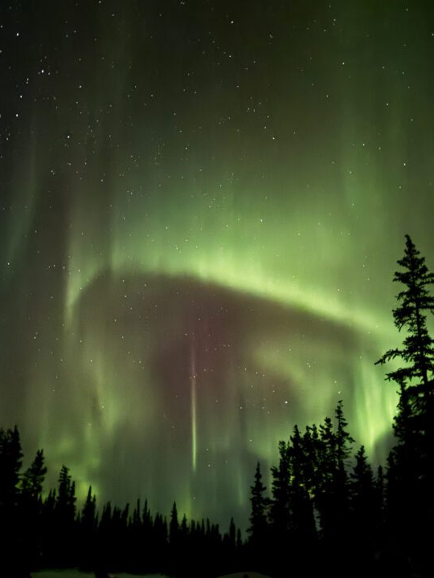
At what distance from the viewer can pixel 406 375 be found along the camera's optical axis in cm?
2497

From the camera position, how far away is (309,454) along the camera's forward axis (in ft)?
182

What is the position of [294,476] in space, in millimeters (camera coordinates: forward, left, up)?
(59356, -8642, -21047)

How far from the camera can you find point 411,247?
27168 mm

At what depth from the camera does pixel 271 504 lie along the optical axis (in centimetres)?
7112

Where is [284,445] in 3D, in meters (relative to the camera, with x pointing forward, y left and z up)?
(74.85, -9.46, -22.18)

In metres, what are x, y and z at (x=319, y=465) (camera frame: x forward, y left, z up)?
(53.94, -10.38, -17.95)

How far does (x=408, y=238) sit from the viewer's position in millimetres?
27573

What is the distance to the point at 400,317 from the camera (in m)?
26.1

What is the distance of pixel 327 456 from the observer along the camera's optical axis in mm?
54302

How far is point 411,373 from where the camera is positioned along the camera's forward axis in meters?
24.8

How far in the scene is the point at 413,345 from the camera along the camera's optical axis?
82.1ft
